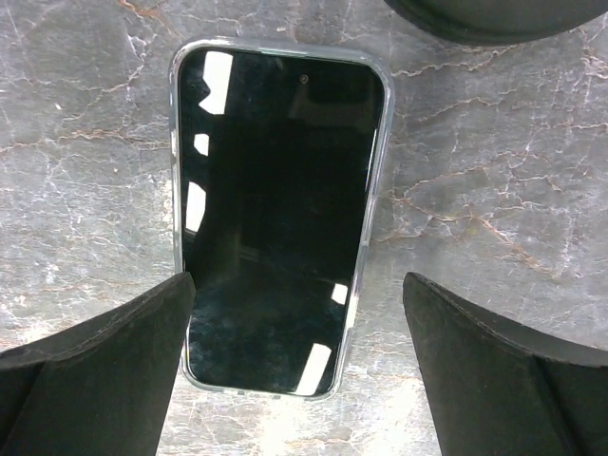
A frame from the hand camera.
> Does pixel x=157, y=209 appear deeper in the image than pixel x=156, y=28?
yes
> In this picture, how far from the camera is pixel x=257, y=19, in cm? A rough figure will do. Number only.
12
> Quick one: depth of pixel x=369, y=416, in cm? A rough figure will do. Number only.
19
